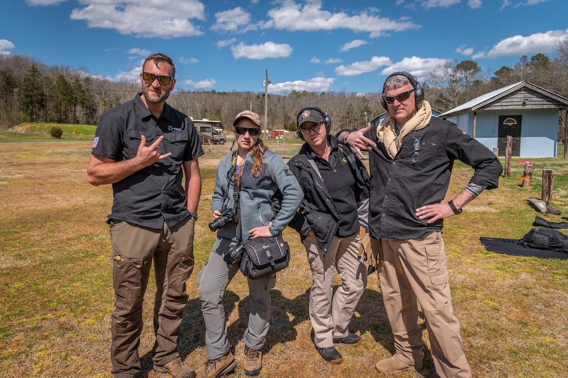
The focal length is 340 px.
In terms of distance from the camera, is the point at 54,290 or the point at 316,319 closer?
the point at 316,319

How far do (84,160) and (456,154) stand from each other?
23.2m

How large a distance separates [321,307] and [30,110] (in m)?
81.2

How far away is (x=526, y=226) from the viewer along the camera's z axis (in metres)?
7.42

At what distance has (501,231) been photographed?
7121 millimetres

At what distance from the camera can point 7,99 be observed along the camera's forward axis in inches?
2707

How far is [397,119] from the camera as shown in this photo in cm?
264

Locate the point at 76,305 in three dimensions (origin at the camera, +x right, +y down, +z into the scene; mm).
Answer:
(-2547, 1428, 4203)

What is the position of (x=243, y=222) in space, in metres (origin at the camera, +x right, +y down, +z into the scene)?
(-0.33, 0.27, 2.77)

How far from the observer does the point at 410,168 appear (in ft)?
8.31

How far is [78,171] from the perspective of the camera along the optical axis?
16.4 metres

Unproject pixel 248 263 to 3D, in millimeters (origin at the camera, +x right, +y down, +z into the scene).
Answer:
(-267, 566, 2604)

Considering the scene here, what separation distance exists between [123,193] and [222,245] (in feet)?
2.76

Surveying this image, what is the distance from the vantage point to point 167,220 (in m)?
2.62

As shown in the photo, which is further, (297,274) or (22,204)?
(22,204)

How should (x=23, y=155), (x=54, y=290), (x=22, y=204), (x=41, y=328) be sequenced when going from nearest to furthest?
(x=41, y=328), (x=54, y=290), (x=22, y=204), (x=23, y=155)

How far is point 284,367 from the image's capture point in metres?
3.03

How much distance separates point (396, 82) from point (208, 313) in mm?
2290

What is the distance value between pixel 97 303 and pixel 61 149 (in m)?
29.0

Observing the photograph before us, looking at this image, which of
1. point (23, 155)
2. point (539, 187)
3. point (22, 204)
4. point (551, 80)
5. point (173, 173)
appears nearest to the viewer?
point (173, 173)

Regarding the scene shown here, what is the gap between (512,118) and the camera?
21766 mm

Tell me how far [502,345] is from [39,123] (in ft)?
236

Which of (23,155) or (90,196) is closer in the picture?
(90,196)
